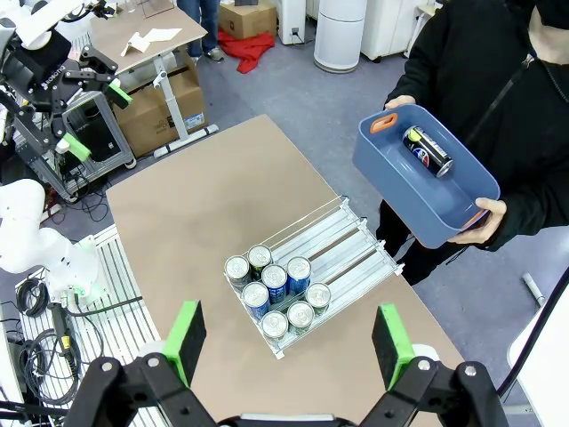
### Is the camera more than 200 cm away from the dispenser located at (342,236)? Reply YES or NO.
NO

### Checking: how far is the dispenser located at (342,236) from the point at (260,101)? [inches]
Estimated: 71.5 in.

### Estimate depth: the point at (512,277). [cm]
It's about 169.6 cm away.

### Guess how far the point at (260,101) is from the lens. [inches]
I'd say 91.9 in.

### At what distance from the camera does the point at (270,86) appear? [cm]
The point at (270,86) sits about 241.9 cm away.

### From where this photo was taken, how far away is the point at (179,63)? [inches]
79.9 in.

